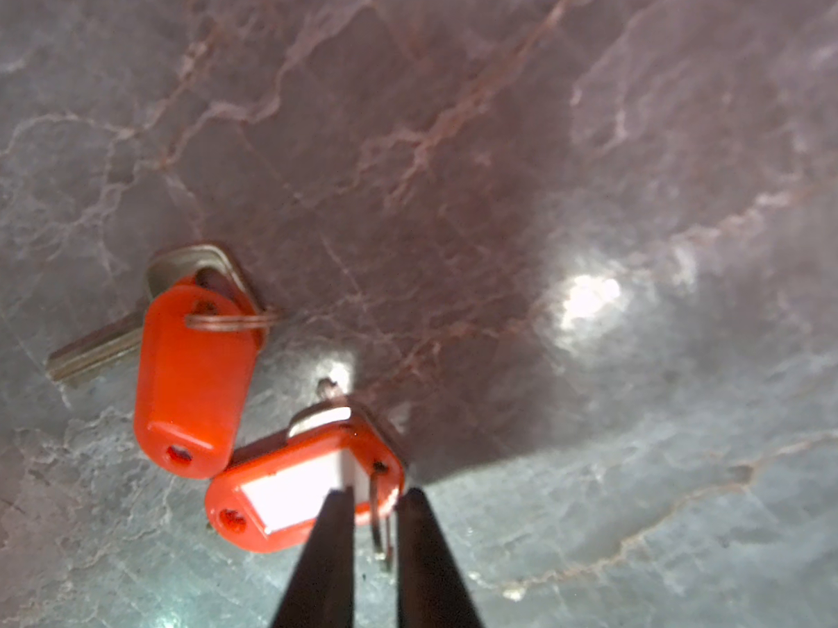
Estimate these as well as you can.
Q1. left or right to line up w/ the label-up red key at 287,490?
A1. Left

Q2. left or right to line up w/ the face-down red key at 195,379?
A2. Left

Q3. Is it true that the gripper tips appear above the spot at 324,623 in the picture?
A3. Yes

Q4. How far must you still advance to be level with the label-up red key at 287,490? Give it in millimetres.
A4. 8 mm

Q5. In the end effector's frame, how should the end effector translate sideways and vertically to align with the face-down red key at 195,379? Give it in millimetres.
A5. Left by 35 mm; up by 26 mm

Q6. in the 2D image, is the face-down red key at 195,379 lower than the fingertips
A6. No

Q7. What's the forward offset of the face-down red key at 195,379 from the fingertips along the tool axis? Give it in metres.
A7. 0.009 m

